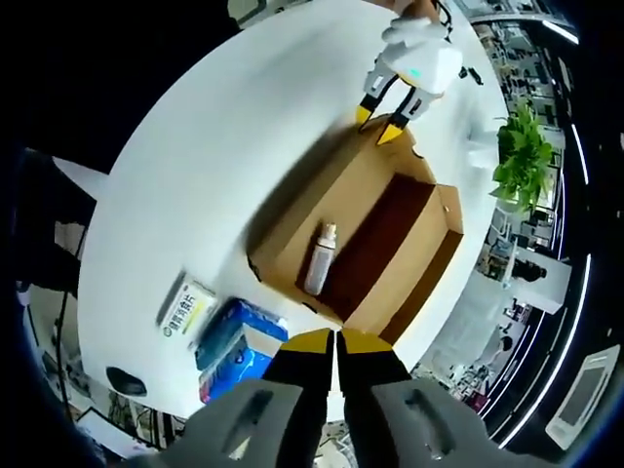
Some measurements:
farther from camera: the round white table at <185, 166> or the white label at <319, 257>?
The white label.
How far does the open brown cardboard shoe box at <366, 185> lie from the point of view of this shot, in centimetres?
~36.3cm.
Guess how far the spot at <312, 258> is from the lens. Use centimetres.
~33.1cm.
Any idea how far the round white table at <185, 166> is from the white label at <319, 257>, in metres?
~0.242m.
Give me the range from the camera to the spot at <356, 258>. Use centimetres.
~35.5cm.
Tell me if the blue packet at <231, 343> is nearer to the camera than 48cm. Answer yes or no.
Yes.
